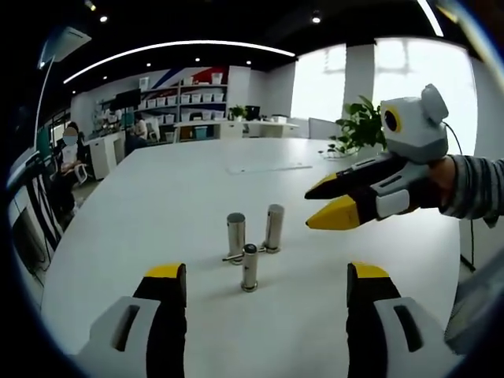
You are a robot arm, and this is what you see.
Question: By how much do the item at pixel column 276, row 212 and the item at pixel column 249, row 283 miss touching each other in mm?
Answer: 55mm

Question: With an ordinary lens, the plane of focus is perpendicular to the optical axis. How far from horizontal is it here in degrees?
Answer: 64 degrees

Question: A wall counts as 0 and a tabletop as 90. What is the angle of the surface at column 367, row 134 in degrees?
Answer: 14 degrees

